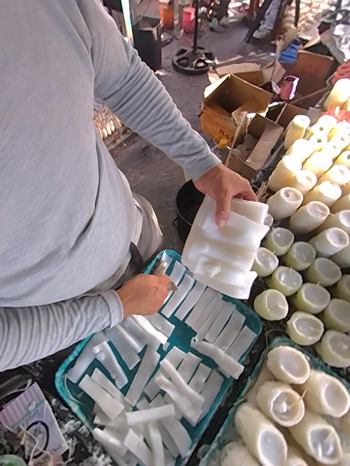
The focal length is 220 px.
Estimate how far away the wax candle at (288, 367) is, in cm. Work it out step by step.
Endpoints: (266, 365), (309, 365)
Real span: about 9.8 cm
Span in pixels = 309 - 266 = 43 px
Distance = focal length * real span / span in pixels = 220 * 9.8 / 43 = 50.1 cm
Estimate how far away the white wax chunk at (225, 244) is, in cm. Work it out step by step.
Endpoints: (240, 199), (217, 291)
Real span: about 17.4 cm
Span in pixels = sqrt((240 - 217)^2 + (291 - 199)^2) = 95 px
Distance = focal length * real span / span in pixels = 220 * 17.4 / 95 = 40.3 cm
